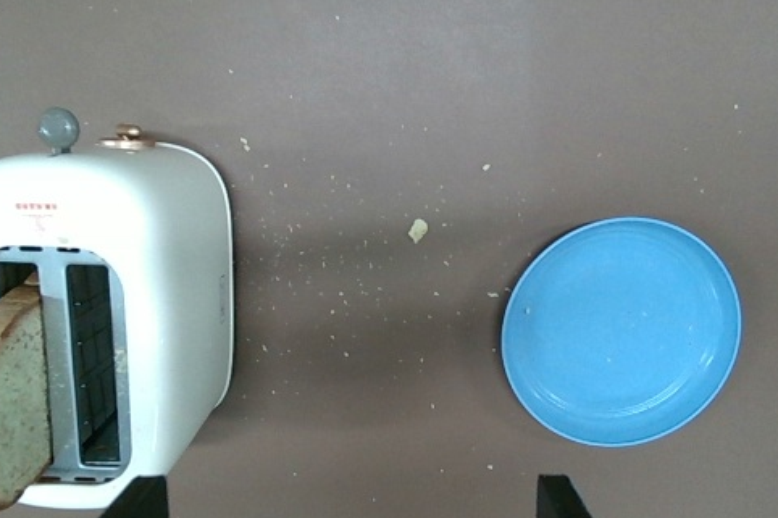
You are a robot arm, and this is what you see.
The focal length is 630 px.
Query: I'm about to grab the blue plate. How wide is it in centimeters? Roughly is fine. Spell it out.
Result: Twenty centimetres
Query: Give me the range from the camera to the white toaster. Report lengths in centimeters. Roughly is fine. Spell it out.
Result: Thirty-eight centimetres
